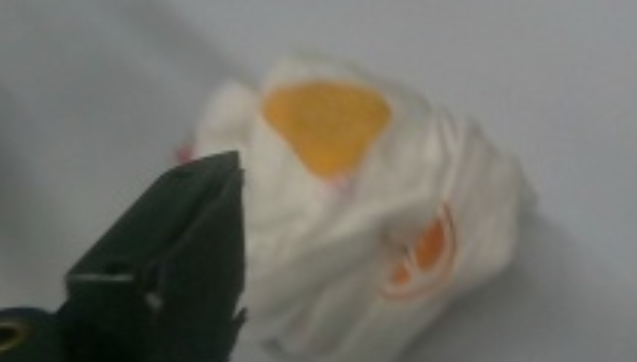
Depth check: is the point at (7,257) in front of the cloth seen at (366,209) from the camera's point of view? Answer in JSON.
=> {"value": false}
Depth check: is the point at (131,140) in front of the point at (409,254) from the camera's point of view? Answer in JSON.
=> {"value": false}
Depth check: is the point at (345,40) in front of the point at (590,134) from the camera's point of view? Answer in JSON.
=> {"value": false}
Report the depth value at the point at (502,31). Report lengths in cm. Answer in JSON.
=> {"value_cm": 26.9}
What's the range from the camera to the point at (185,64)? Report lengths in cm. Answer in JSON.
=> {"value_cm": 27.5}
